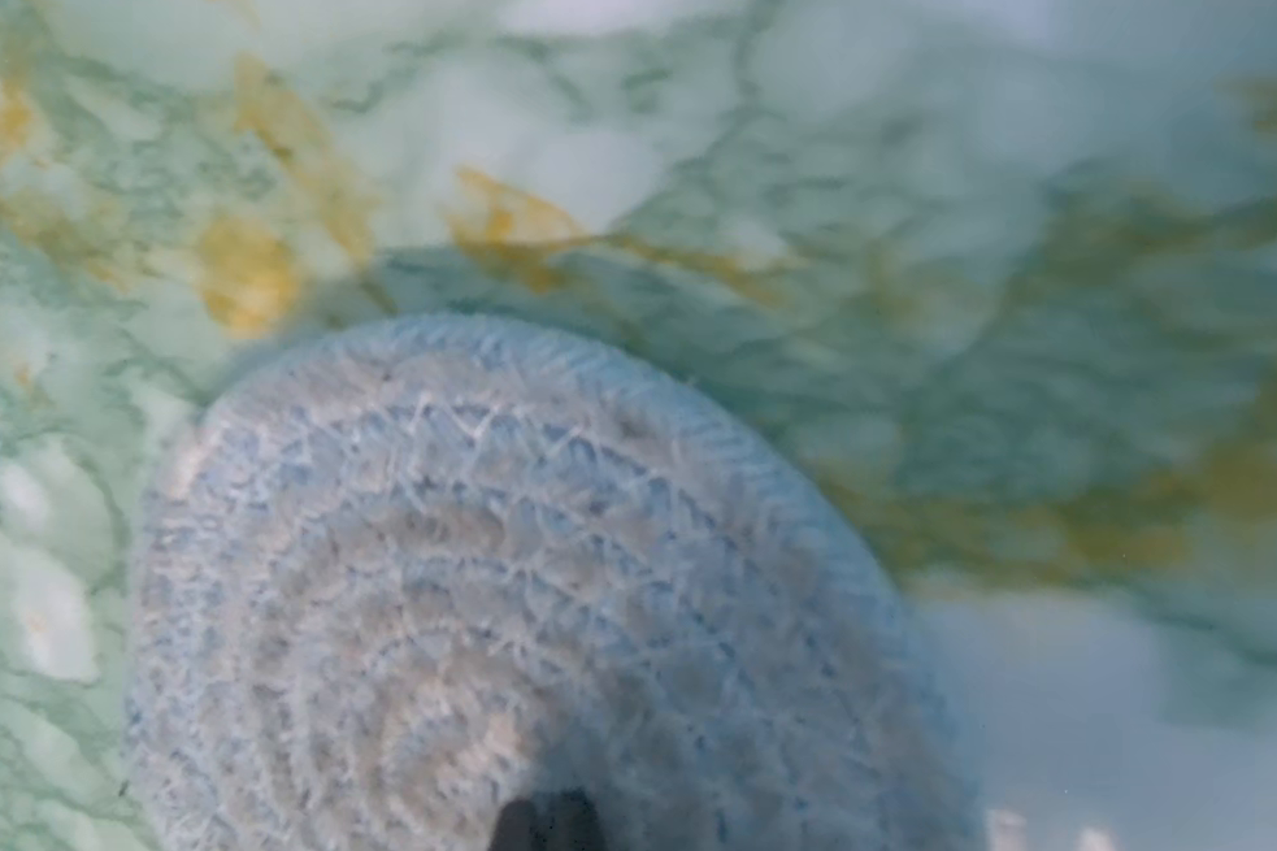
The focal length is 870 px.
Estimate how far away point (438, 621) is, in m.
0.095
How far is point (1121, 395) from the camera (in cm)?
7.0
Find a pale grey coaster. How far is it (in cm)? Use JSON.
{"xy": [495, 578], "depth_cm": 9.1}
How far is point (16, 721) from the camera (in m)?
0.144
